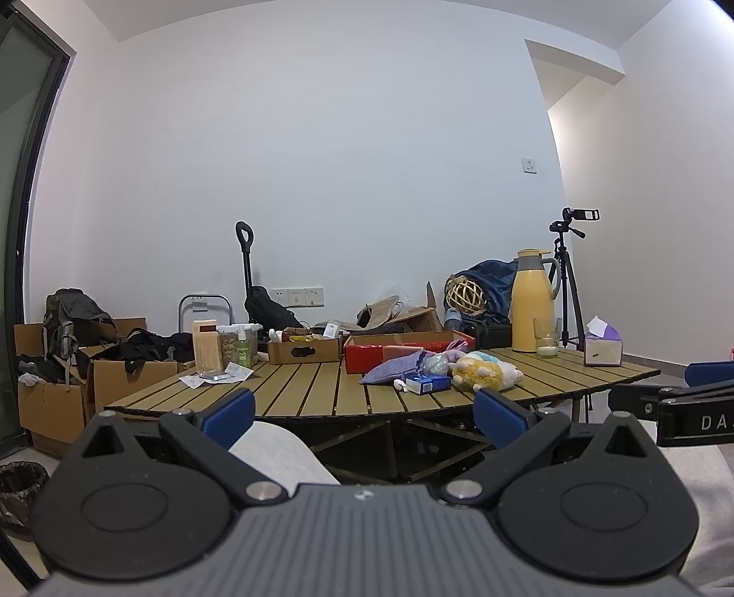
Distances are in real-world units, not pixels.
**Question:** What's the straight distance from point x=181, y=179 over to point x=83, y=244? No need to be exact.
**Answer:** 0.8 m

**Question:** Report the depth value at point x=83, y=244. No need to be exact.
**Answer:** 1.5 m

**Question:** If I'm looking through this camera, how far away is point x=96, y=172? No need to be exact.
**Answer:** 1.5 m

